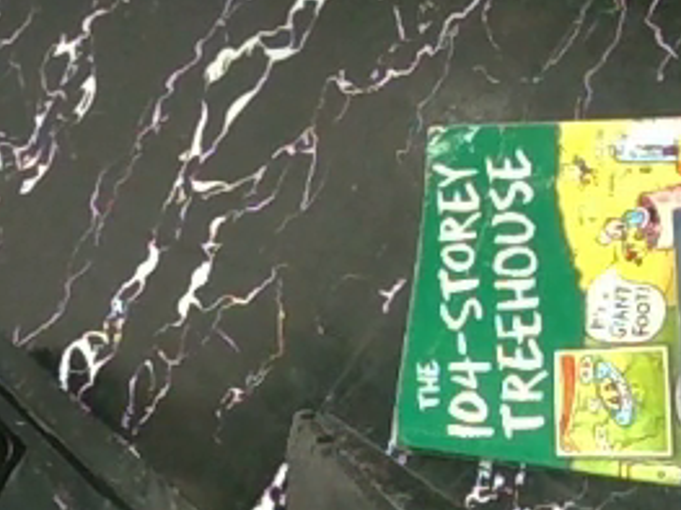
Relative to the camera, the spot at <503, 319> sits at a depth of 45.2 cm.
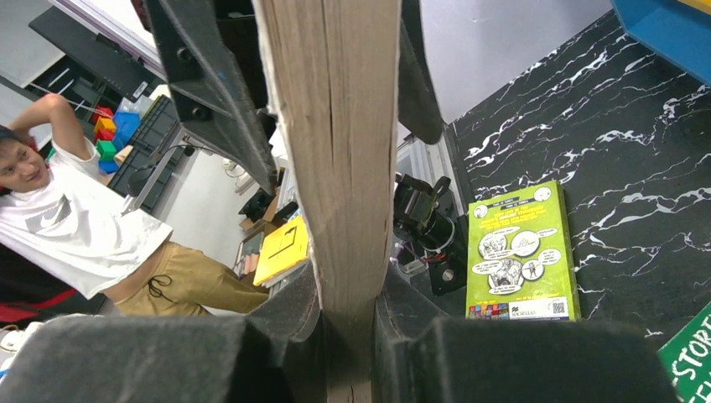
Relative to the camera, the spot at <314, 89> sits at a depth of 6.4 cm.
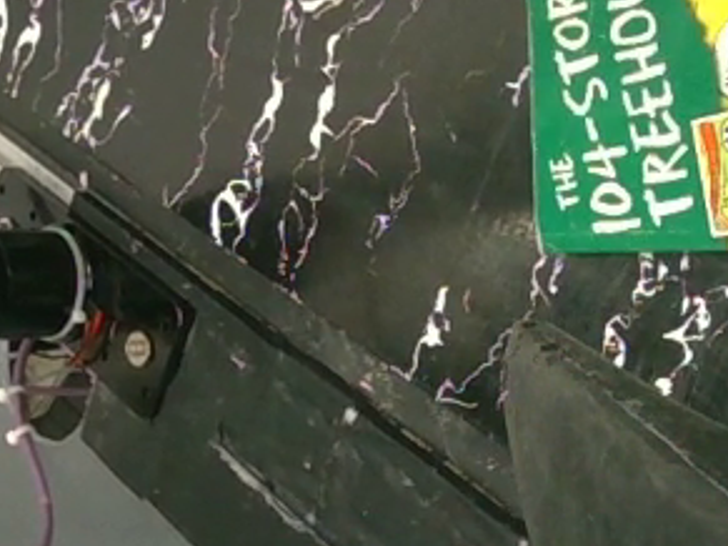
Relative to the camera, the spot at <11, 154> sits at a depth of 67.1 cm.
